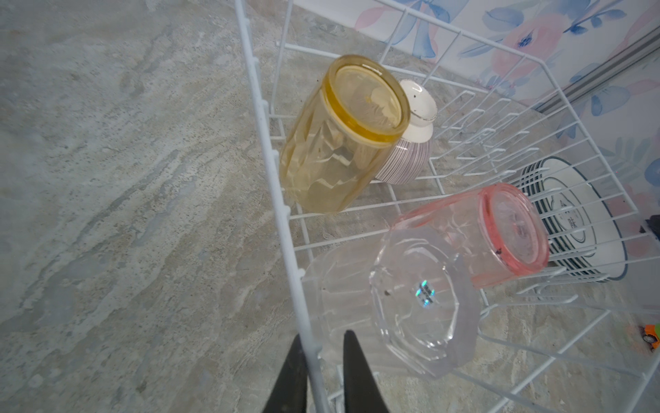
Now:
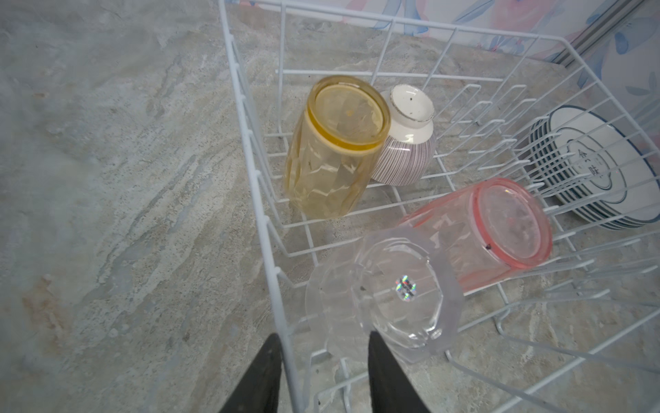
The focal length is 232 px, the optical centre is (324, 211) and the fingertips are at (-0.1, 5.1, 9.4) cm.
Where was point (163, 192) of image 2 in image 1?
[130, 192]
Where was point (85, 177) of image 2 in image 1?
[21, 159]
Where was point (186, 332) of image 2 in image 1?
[143, 381]
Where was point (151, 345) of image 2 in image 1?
[91, 398]
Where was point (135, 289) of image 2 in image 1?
[76, 319]
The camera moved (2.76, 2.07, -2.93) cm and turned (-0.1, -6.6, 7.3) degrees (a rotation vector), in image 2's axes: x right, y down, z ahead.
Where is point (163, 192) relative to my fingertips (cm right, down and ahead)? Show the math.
Same point in image 1: (130, 192)
Lens distortion: small
With the camera's turn undone = (130, 192) rotated by (0.1, 6.6, -7.3) degrees = (171, 214)
Shift in y = 214 - 192 = 22 px
Pixels from centre = 214 - 211 = 3 px
Depth = (focal length * move down - pixels from centre * move ahead) / shift = (232 * 2.07 - 3 * (-2.93)) / 22 = (480.24 - (-8.79)) / 22 = 489.03 / 22 = 22.2 cm
Right of the camera ≈ -15.5 cm
Down from the camera ≈ -1.7 cm
Offset = (right, down, depth) - fingertips = (-15.5, -1.7, 22.2) - (-0.1, 5.1, 9.4) = (-15.4, -6.8, 12.8) cm
Between the fingers? no
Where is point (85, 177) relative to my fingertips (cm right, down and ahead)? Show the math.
Same point in image 1: (21, 159)
Lens distortion: small
With the camera's turn undone = (21, 159) rotated by (0.1, 6.6, -7.3) degrees = (81, 198)
Shift in y = 198 - 177 = 21 px
Pixels from centre = 198 - 211 = -13 px
Depth = (focal length * move down - pixels from centre * move ahead) / shift = (232 * 2.07 - (-13) * (-2.93)) / 21 = (480.24 - 38.09) / 21 = 442.15 / 21 = 21.1 cm
Right of the camera ≈ -21.8 cm
Down from the camera ≈ -2.9 cm
Offset = (right, down, depth) - fingertips = (-21.8, -2.9, 21.1) - (-0.1, 5.1, 9.4) = (-21.7, -8.0, 11.7) cm
Between the fingers? no
